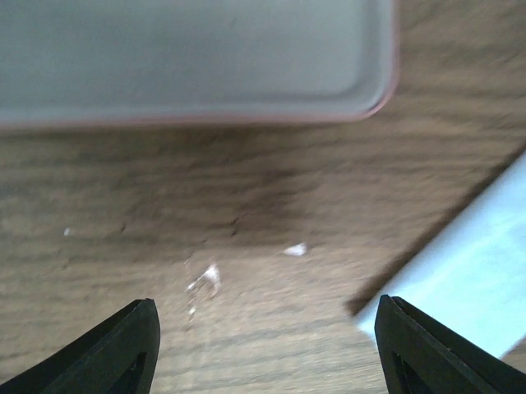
Right now, the cloth at pixel [472, 279] is 10.8 centimeters from the gripper tips.
The depth of the pink case at pixel [189, 57] is 12.6 centimeters.
To aim the arm at the pink case at pixel [189, 57], jog it 3.1 centimeters to the left and 6.9 centimeters up.
